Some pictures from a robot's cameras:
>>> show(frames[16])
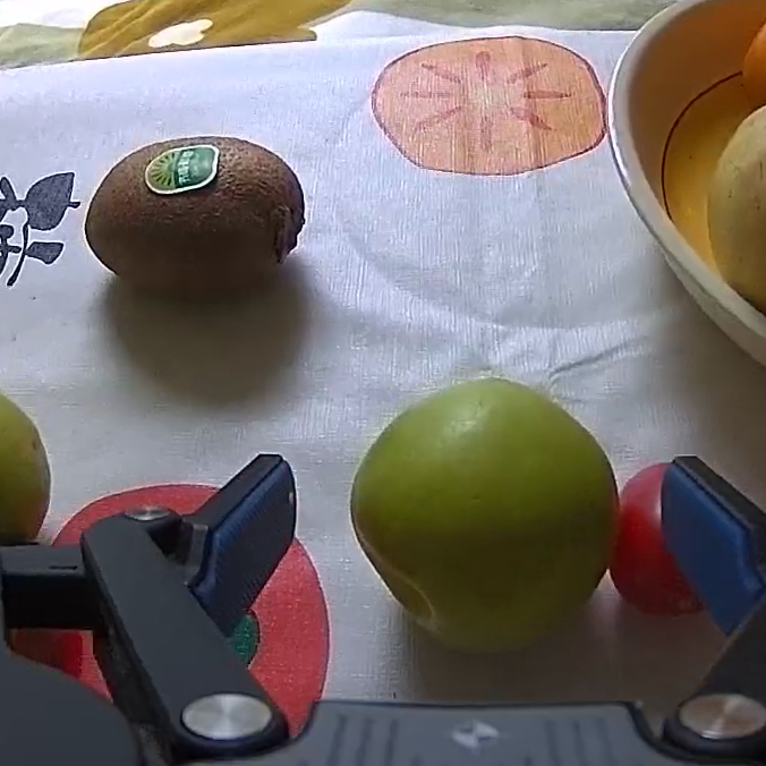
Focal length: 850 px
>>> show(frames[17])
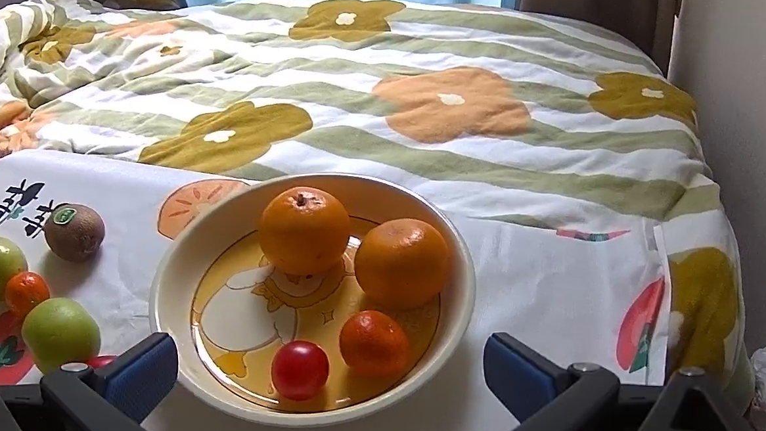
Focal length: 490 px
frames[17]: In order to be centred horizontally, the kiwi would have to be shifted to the right.
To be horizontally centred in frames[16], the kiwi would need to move right.
